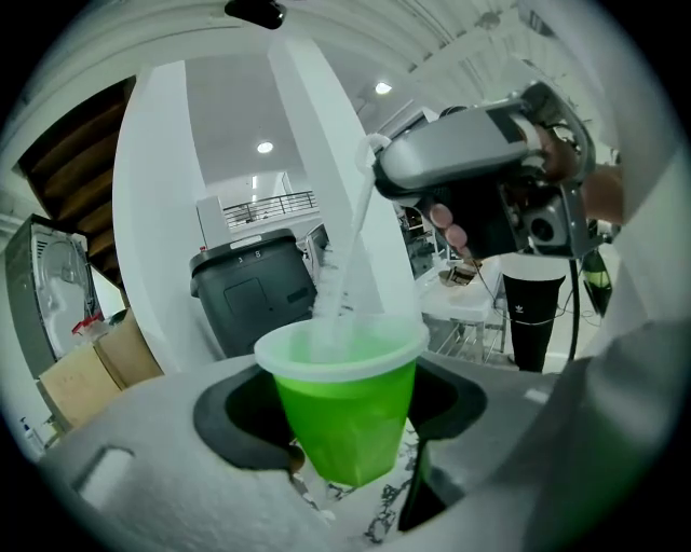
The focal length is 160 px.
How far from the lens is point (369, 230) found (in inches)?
22.25

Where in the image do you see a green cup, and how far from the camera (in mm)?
(347, 405), 49 mm

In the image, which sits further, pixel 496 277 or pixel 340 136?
pixel 496 277

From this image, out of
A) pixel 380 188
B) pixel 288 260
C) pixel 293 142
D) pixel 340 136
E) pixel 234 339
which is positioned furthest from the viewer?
pixel 293 142

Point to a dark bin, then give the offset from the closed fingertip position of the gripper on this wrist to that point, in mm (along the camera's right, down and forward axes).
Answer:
(249, 290), offset (-414, 7, 519)

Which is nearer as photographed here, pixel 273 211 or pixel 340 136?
pixel 340 136

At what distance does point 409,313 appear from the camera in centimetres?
68.2

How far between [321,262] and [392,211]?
27.59 inches

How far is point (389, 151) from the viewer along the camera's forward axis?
62mm

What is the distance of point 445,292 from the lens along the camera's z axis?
723 mm

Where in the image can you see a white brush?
(343, 259)

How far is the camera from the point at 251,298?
62.9 centimetres

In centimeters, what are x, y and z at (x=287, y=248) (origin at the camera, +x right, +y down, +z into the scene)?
(-28.1, -13.4, 75.1)

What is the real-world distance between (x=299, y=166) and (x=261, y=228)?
79.84 inches

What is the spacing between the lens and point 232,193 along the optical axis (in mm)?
3633

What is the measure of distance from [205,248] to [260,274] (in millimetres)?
310

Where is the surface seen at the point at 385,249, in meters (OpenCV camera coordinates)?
(0.149, -0.102, 0.603)

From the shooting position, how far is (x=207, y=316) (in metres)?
0.57

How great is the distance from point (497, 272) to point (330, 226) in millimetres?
899

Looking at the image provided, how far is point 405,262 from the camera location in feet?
2.16
